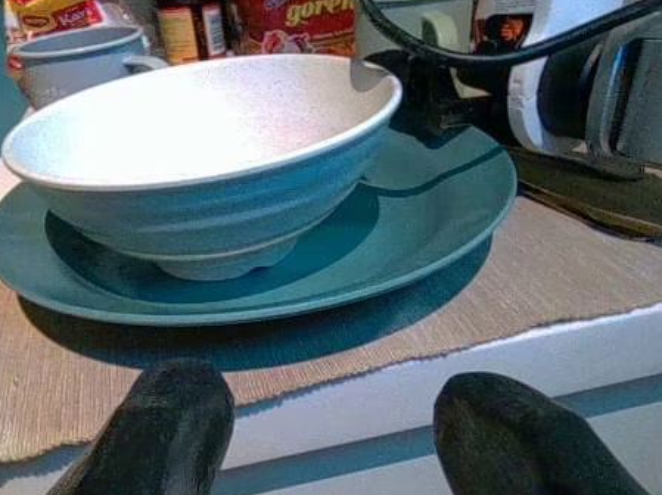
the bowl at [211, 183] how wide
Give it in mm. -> It's about 114mm across.
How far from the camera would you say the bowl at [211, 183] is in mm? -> The bowl at [211, 183] sits about 176mm away.
